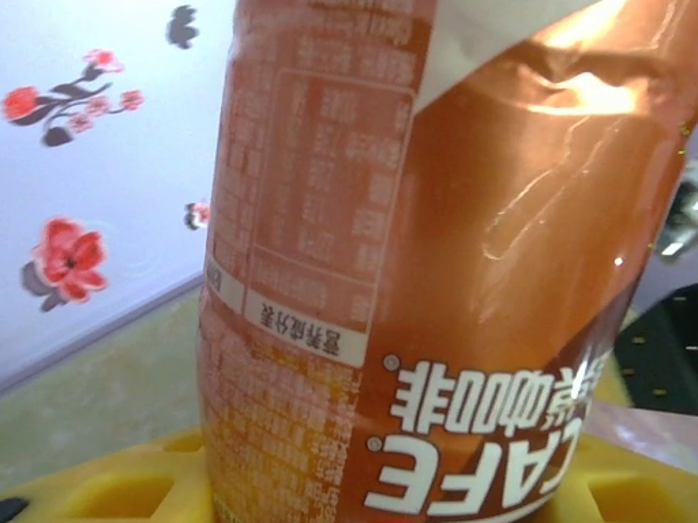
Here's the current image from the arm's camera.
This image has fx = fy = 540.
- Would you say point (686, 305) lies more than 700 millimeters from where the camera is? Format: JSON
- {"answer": false}
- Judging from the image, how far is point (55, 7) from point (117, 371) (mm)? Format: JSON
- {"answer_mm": 383}
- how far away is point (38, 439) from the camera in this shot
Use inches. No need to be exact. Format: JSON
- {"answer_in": 22}
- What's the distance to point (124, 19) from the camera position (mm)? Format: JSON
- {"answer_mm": 486}
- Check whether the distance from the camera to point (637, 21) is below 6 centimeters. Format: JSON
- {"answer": true}
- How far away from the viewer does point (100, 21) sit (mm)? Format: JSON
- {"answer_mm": 473}
